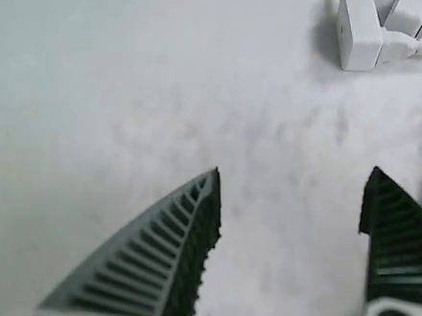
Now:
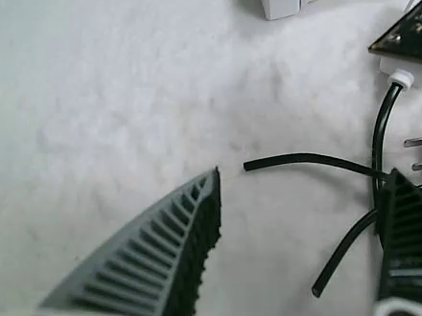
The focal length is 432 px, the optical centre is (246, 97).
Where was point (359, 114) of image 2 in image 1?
[416, 176]
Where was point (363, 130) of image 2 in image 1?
[417, 192]
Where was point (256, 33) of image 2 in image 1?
[330, 79]
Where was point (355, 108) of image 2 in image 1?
[413, 170]
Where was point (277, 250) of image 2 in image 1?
[318, 286]
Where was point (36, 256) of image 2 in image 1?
[94, 236]
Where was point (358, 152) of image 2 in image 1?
hidden
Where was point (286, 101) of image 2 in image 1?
[348, 148]
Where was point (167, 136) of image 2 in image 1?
[231, 155]
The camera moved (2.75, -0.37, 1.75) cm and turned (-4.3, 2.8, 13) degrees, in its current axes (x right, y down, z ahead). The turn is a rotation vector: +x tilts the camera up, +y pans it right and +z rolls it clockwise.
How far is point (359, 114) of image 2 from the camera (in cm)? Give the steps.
Same point in image 1: (416, 176)
Lens distortion: small
Without the rotation = (416, 176) rotated by (4.3, -2.8, -13) degrees = (400, 105)
Shift in x = 400 − 359 = 41 px
Pixels from centre = 400 − 246 = 154 px
Depth = (focal length × move right − pixels from centre × move ahead) / shift = (432 × 2.75 − 154 × 1.75) / 41 = (1188 − 269.5) / 41 = 918.5 / 41 = 22.4 cm
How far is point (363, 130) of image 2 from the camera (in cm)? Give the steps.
Same point in image 1: (417, 192)
Lens distortion: small
Without the rotation = (417, 192) rotated by (4.3, -2.8, -13) degrees = (404, 120)
Shift in x = 404 − 363 = 41 px
Pixels from centre = 404 − 246 = 158 px
Depth = (focal length × move right − pixels from centre × move ahead) / shift = (432 × 2.75 − 158 × 1.75) / 41 = (1188 − 276.5) / 41 = 911.5 / 41 = 22.2 cm
